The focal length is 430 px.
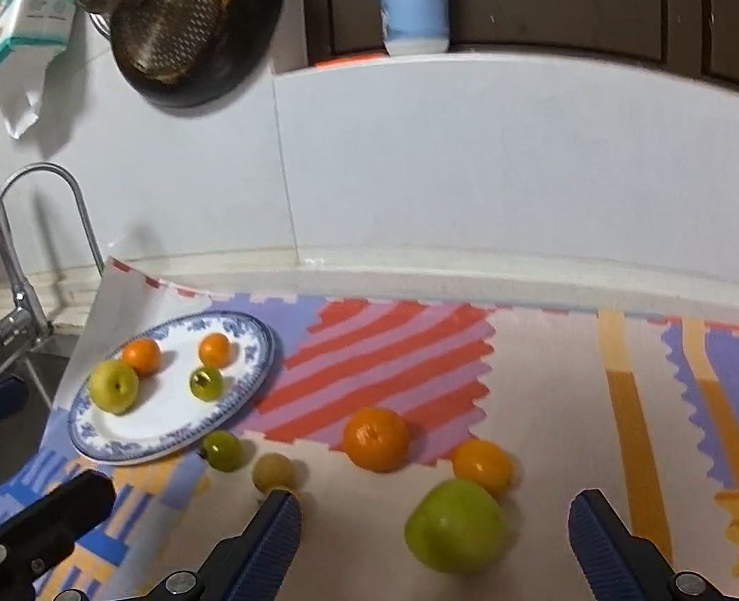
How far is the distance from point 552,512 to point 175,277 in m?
0.499

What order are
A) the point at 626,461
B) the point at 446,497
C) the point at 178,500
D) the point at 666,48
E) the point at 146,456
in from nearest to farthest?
the point at 446,497 < the point at 626,461 < the point at 178,500 < the point at 146,456 < the point at 666,48

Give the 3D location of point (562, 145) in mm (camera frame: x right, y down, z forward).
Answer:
(158, -140, 331)

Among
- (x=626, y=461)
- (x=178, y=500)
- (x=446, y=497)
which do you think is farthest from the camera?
(x=178, y=500)

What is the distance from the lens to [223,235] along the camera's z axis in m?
0.491

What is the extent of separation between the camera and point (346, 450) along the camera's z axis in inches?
10.19

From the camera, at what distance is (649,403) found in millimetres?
277

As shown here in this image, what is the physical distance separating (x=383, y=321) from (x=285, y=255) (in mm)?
140

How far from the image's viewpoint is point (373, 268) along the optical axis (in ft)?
1.443

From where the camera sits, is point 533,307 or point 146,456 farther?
point 533,307

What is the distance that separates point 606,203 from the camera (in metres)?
0.341

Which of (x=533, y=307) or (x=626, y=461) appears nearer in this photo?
(x=626, y=461)

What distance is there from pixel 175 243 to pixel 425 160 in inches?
13.15

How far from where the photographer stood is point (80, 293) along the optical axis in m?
0.616

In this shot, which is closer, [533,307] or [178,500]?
[178,500]

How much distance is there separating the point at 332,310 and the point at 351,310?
0.021 m

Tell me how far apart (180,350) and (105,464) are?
156mm

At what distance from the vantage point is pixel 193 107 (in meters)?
0.419

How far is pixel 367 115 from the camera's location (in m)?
0.376

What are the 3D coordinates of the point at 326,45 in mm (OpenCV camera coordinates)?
(-56, -280, 415)

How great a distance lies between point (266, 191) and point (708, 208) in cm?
43.5

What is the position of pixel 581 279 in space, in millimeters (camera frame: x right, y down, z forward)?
(195, -25, 370)

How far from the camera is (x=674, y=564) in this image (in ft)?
0.528
